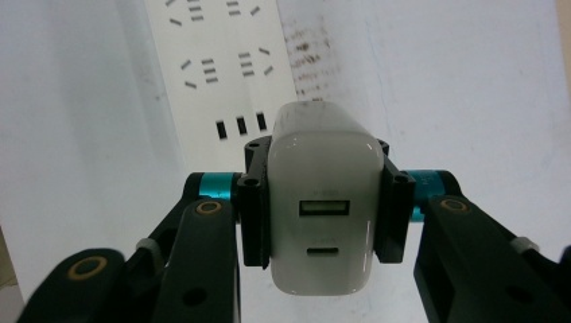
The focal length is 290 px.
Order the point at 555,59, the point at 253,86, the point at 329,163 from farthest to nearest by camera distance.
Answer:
the point at 555,59 > the point at 253,86 > the point at 329,163

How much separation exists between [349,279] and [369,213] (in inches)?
0.93

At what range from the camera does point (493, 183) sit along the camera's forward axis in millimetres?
279

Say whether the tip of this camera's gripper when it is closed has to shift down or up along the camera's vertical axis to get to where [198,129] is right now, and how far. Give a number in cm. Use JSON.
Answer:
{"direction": "up", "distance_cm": 2.7}

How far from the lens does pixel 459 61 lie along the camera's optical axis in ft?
0.872

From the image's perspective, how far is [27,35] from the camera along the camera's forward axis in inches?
7.85

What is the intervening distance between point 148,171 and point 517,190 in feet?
1.105

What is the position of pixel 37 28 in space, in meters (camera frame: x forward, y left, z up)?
(0.200, 0.171, 0.091)

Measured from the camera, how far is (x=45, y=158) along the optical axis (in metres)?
0.205

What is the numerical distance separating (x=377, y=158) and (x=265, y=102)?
0.133m

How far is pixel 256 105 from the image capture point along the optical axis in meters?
0.203

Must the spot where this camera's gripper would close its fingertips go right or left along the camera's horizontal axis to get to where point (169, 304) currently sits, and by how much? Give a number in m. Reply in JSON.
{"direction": "left", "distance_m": 0.028}

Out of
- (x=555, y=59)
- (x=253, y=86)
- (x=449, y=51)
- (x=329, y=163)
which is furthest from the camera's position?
(x=555, y=59)

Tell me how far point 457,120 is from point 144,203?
10.90 inches

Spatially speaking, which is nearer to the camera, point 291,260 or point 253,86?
point 291,260

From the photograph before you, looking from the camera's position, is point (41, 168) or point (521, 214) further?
point (521, 214)

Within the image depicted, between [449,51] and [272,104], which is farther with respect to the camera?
[449,51]

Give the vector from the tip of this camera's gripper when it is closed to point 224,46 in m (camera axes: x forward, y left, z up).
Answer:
(0.086, 0.050, 0.084)

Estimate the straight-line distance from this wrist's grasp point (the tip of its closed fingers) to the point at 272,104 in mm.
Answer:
105

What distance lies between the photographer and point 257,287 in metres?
0.239

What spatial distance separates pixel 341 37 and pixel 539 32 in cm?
20.4

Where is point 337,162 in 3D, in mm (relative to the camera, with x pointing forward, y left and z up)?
(83, -15, 0)

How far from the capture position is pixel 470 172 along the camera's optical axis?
27.3cm

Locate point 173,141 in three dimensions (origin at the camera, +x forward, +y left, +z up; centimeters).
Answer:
(22.1, 8.5, 1.4)

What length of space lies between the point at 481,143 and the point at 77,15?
0.349 m

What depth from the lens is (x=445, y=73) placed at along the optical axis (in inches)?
10.38

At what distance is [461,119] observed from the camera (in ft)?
0.881
